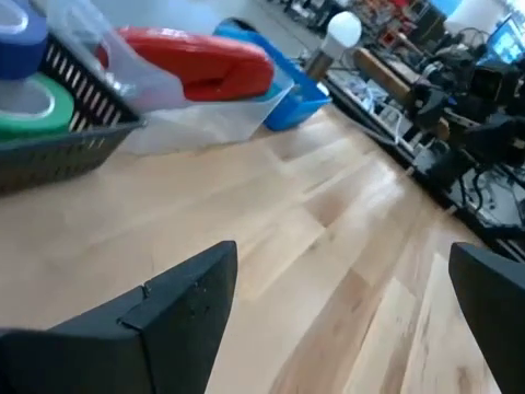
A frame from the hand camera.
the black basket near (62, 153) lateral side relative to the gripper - left
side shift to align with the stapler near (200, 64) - 11.3 centimeters left
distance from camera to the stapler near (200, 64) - 32.7 centimeters
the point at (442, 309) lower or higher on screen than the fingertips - lower
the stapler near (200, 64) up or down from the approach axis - up
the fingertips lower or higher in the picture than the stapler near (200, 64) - lower
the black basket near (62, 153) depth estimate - 20.6 centimeters
